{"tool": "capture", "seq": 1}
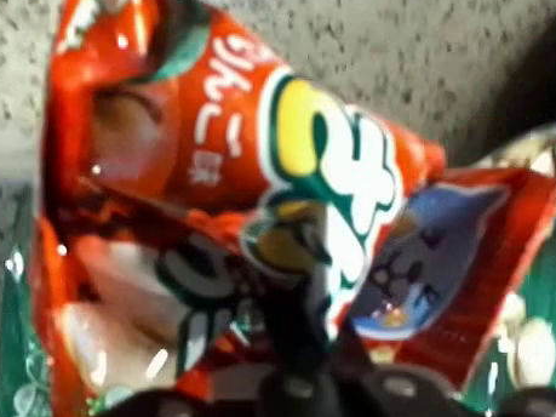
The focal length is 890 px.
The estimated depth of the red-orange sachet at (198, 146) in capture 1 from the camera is 13 cm.
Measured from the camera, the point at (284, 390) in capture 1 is 13 cm away.
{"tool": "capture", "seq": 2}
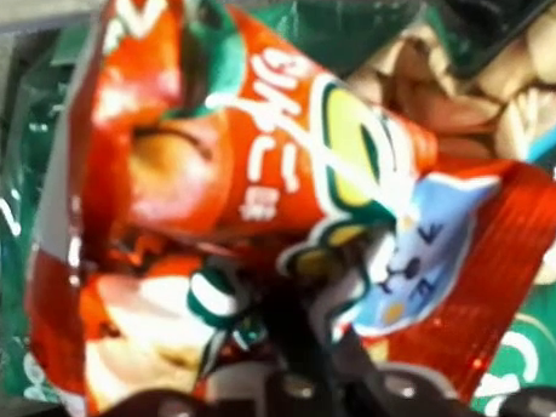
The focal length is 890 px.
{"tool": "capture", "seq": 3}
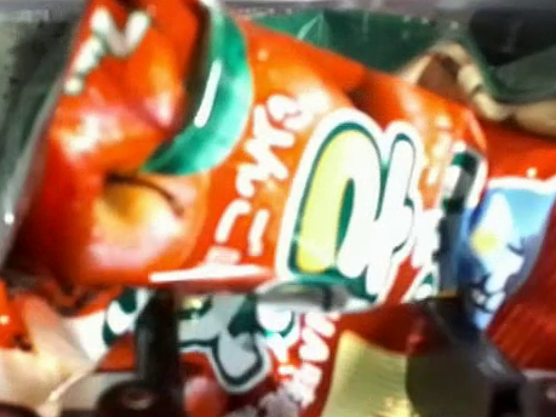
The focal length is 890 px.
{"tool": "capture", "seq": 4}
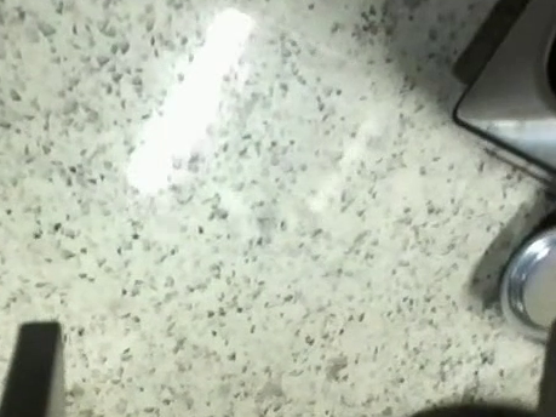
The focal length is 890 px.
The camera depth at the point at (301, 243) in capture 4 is 35 cm.
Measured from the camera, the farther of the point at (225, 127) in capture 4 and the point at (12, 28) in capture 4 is the point at (225, 127) in capture 4.
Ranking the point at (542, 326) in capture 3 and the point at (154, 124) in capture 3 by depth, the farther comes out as the point at (542, 326) in capture 3.
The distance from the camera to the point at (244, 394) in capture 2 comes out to 14 cm.
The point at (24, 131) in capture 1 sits 27 cm from the camera.
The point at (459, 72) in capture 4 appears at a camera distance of 35 cm.
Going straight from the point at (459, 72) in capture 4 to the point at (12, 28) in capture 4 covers 17 cm.
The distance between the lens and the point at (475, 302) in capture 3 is 17 cm.
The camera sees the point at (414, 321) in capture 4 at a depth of 39 cm.
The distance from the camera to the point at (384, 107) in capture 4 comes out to 34 cm.
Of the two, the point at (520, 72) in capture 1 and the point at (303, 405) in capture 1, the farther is the point at (520, 72) in capture 1.
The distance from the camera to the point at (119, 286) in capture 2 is 14 cm.
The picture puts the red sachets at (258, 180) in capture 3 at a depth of 13 cm.
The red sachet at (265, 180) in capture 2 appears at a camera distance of 14 cm.
